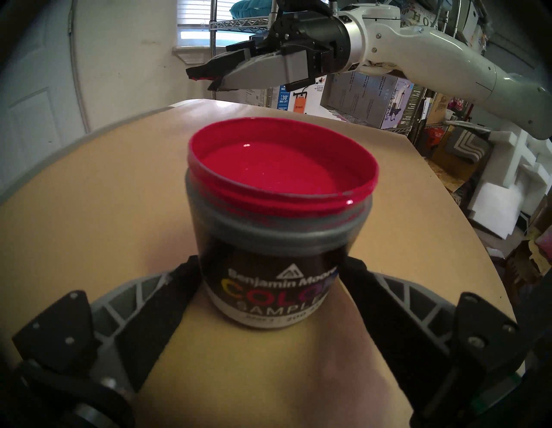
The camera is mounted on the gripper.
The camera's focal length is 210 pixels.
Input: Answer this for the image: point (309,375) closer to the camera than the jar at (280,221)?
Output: No.
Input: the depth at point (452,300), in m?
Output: 0.12 meters.
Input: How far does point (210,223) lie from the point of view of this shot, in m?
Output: 0.07 meters.
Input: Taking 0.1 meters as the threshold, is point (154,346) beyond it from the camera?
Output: No.
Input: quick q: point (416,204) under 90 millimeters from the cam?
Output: No.
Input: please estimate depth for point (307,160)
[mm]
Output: 113 millimeters.
